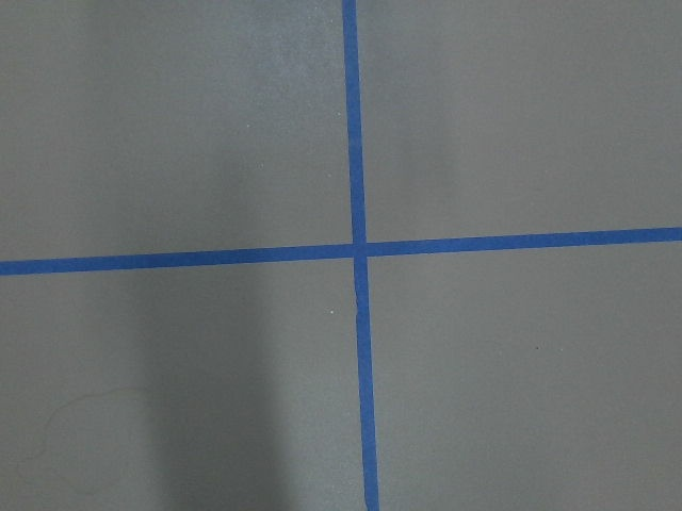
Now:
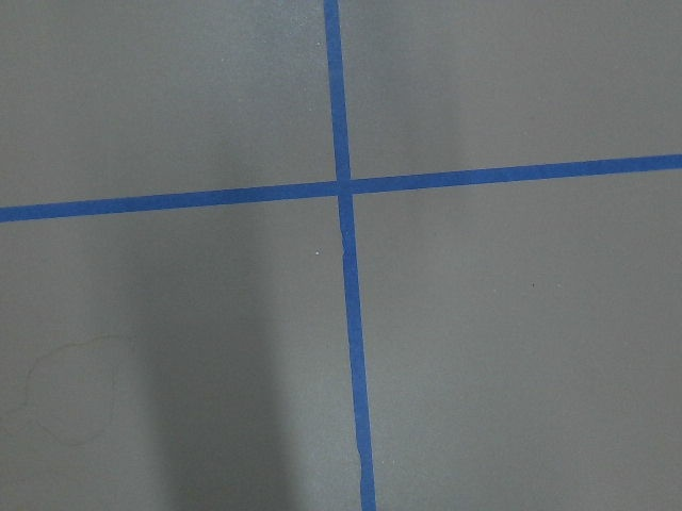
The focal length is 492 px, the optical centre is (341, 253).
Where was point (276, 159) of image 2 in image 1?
[295, 221]
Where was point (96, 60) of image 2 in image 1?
[125, 121]
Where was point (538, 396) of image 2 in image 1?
[540, 455]
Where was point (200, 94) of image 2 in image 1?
[224, 157]
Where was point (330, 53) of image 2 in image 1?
[350, 123]
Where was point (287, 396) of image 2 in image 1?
[298, 450]
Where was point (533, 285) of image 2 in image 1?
[537, 349]
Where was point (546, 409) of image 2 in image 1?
[546, 467]
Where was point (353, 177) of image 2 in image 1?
[368, 240]
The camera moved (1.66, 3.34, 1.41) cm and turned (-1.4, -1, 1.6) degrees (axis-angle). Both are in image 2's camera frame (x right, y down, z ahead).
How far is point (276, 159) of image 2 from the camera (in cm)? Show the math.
Match in image 1: (295, 221)
Lens distortion: small
Corrected for the turn = (295, 221) rotated by (1.4, 1, -1.6) degrees = (303, 210)
Parallax in y = 210 - 159 = 51 px
Pixels from centre = 210 - 253 = -43 px
Depth = (focal length · move down - pixels from centre · move ahead) / parallax = (492 · 3.34 - (-43) · 1.41) / 51 = (1643.28 - (-60.63)) / 51 = 1703.91 / 51 = 33.4 cm
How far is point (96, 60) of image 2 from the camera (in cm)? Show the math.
Match in image 1: (125, 121)
Lens distortion: small
Corrected for the turn = (125, 121) rotated by (1.4, 1, -1.6) degrees = (130, 115)
Parallax in y = 115 - 60 = 55 px
Pixels from centre = 115 - 253 = -138 px
Depth = (focal length · move down - pixels from centre · move ahead) / parallax = (492 · 3.34 - (-138) · 1.41) / 55 = (1643.28 - (-194.58)) / 55 = 1837.86 / 55 = 33.4 cm
